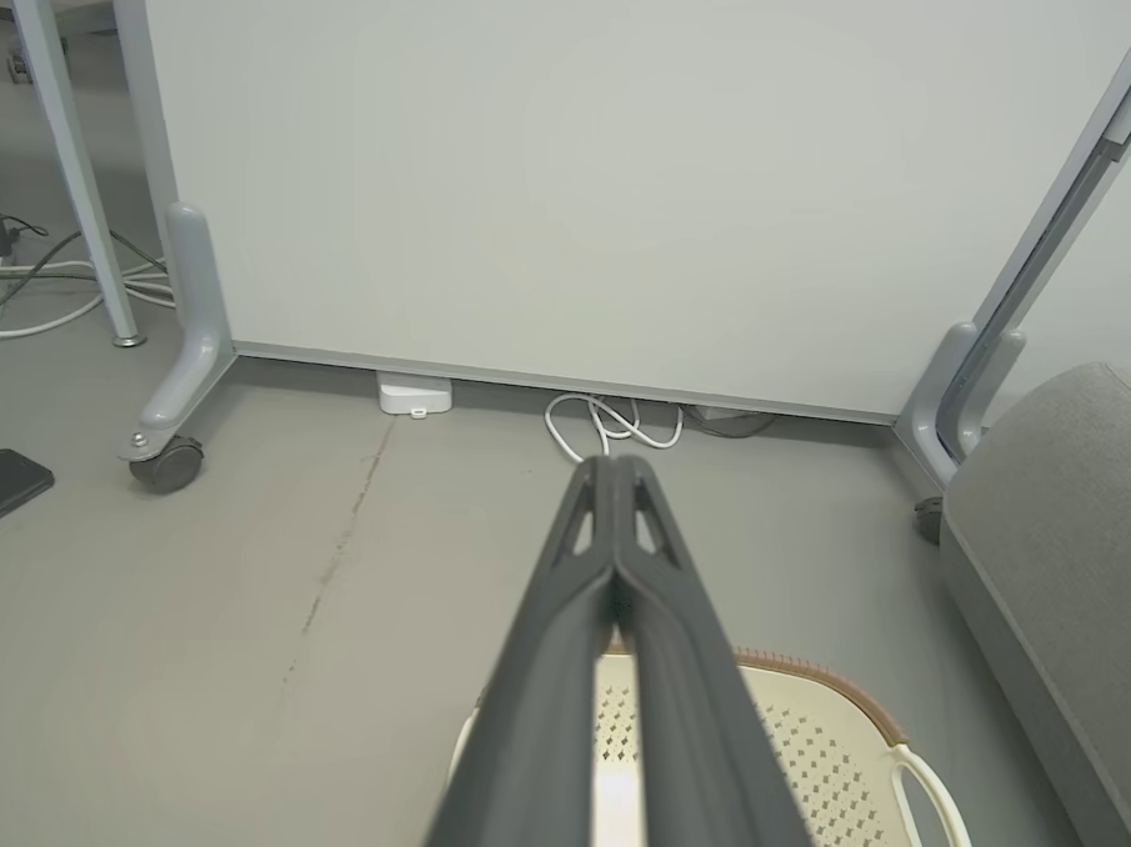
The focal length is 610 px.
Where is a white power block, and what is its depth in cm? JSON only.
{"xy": [416, 395], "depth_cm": 79.4}
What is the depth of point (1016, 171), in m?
0.681
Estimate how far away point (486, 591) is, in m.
0.615
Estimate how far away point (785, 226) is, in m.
0.699
